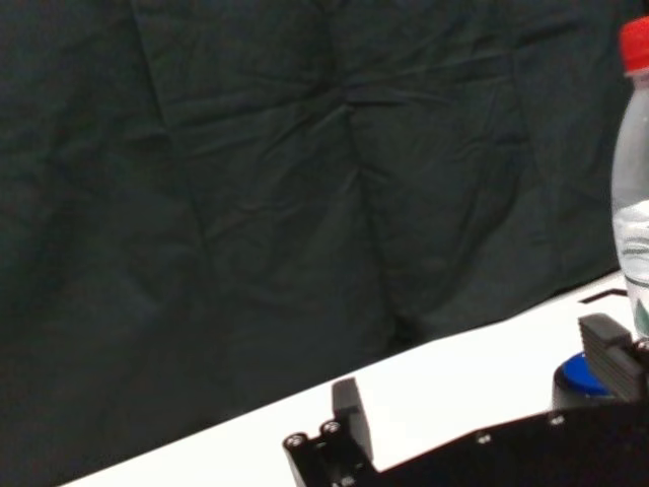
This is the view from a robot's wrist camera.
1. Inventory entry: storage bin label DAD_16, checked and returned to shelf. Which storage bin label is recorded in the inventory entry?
The recorded storage bin label is DAD_16.
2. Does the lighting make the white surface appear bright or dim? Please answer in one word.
Bright
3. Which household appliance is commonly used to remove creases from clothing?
A clothes iron
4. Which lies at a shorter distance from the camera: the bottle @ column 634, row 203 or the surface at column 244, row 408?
The bottle @ column 634, row 203.
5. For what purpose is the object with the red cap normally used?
Holding drinks
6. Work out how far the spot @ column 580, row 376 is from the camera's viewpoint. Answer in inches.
15.0 inches.
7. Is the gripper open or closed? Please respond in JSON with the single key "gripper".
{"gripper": "open"}
